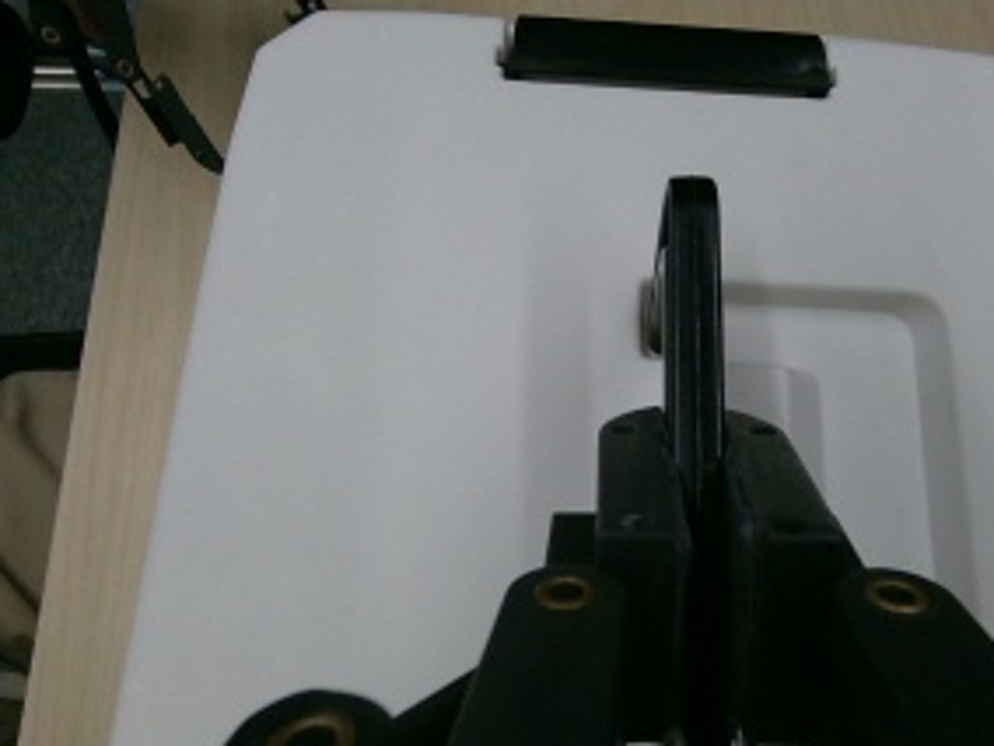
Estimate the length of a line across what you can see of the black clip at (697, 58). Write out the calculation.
Physical span ≈ 6.8 cm
Endpoints: (506, 47), (831, 67)
Apparent span = √((831 − 506)² + (67 − 47)²) = 326 px
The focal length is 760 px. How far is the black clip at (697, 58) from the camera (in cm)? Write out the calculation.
Distance = focal length × physical span / apparent span = 760 × 6.8 / 326 = 15.9 cm
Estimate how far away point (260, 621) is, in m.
0.107
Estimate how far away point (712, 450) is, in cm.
9.4
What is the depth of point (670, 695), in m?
0.076
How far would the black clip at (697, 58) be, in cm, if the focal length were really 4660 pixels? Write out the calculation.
Distance = focal length × physical span / apparent span = 4660 × 6.8 / 326 = 97.2 cm
